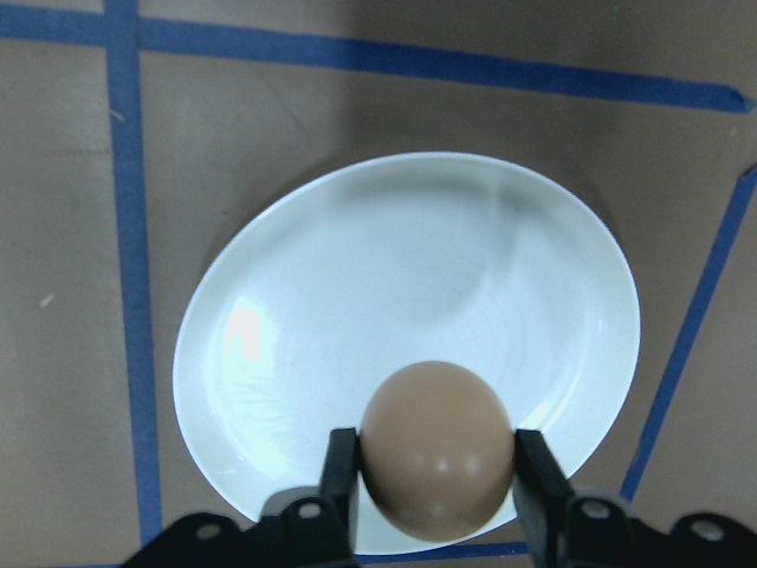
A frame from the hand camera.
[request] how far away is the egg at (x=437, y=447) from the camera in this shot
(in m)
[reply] 0.129 metres
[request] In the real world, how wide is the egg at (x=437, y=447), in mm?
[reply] 38 millimetres
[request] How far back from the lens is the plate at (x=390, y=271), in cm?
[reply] 21.2 centimetres
